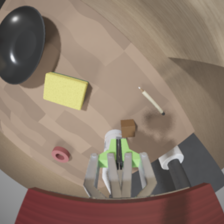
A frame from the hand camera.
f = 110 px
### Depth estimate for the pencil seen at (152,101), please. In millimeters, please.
251 millimeters.

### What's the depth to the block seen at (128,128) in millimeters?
257 millimeters.

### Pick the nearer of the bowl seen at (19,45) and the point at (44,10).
The point at (44,10).

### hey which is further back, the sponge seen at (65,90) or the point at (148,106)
The point at (148,106).

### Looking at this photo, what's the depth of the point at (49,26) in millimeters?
176 millimeters.

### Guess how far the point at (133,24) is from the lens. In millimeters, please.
788 millimeters.

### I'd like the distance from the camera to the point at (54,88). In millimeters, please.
218 millimeters.

